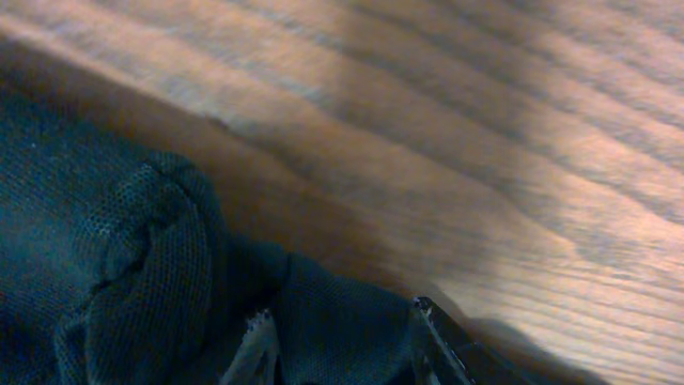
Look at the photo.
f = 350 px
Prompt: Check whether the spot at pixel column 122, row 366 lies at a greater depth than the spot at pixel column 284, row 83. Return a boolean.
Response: False

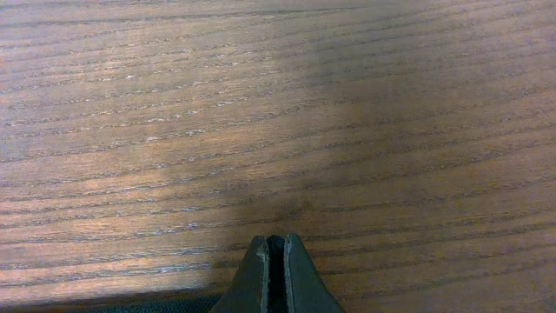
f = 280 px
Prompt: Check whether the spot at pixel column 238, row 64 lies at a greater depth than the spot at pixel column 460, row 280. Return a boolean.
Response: True

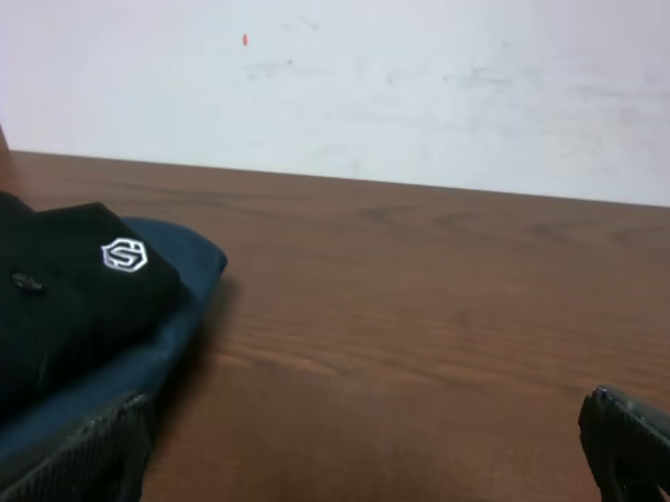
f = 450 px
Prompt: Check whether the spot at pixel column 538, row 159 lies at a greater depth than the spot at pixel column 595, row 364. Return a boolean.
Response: True

